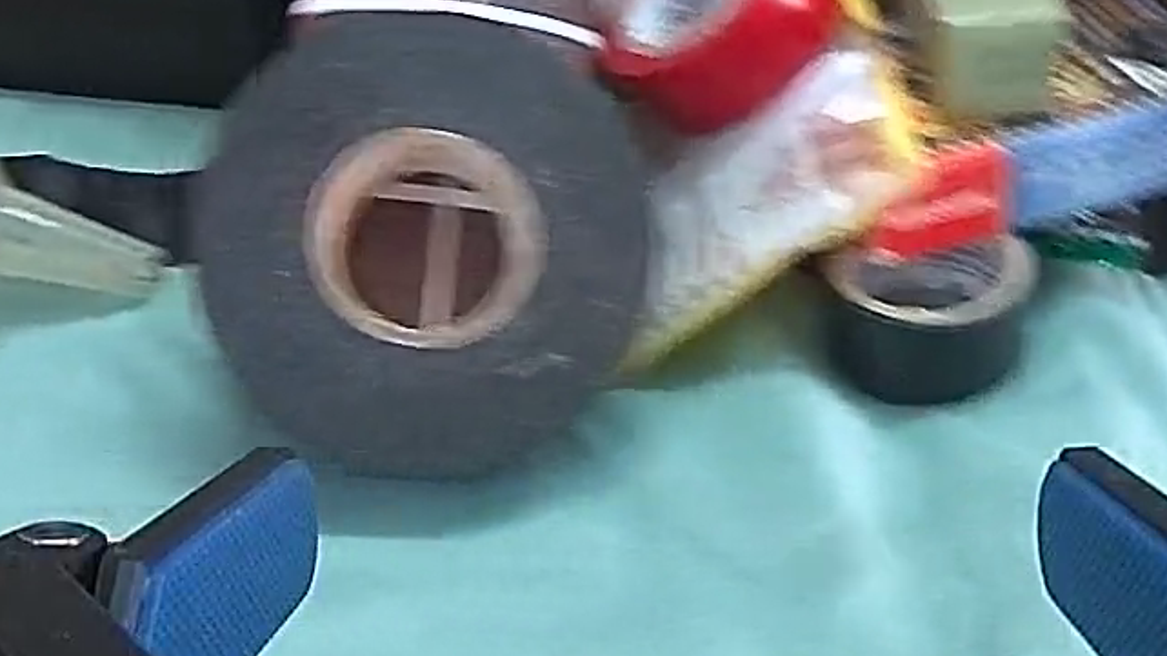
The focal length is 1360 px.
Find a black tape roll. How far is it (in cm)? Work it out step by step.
Location: (424, 206)
Edge pixels: (420, 15), (420, 477)
Size in pixels = 477 − 15 = 462 px
Real size ≈ 7.7 cm
Depth = focal length × real size ÷ size in pixels = 1360 × 7.7 ÷ 462 = 22.7 cm
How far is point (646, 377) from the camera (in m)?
0.242
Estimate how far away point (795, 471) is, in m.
0.223
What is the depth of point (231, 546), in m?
0.116
